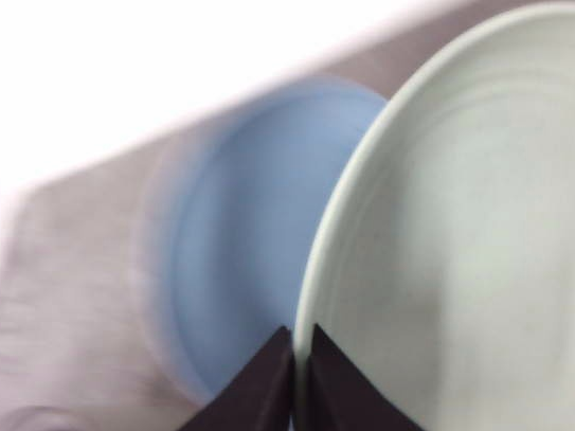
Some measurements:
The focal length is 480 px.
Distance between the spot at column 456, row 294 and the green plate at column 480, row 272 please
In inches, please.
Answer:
0.5 in
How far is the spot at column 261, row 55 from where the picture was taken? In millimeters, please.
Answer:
513 mm
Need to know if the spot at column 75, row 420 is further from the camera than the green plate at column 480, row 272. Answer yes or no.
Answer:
yes
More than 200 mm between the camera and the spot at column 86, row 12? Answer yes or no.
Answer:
yes
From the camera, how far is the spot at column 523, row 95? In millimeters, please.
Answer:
159 mm
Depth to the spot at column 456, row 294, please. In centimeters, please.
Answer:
16.1 cm
